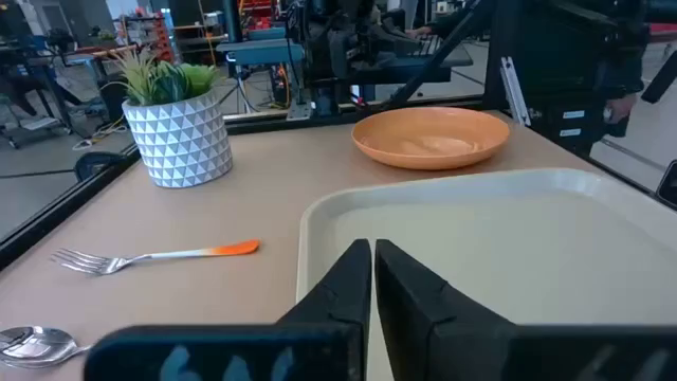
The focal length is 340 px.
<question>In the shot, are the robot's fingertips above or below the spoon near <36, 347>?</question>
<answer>above</answer>
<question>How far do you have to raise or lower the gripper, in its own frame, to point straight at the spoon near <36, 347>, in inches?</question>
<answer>down by 5.4 in</answer>
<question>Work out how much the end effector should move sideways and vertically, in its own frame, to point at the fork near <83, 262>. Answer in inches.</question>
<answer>left by 11.0 in and down by 5.2 in</answer>
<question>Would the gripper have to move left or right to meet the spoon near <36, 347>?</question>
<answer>left</answer>
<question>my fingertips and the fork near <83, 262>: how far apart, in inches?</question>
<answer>14.7 in</answer>
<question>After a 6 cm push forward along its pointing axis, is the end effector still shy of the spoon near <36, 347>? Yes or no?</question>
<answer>yes</answer>
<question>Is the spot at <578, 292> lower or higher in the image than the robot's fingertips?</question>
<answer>lower</answer>
